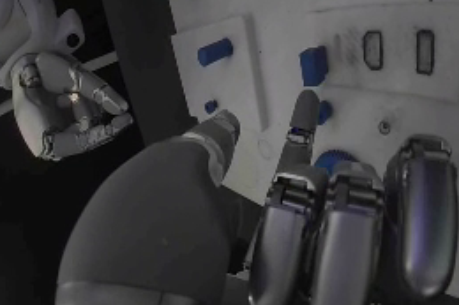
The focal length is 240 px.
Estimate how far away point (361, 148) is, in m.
0.180
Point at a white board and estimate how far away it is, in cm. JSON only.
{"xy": [341, 32], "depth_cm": 15.4}
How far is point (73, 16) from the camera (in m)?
0.264
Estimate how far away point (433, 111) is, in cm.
12.6
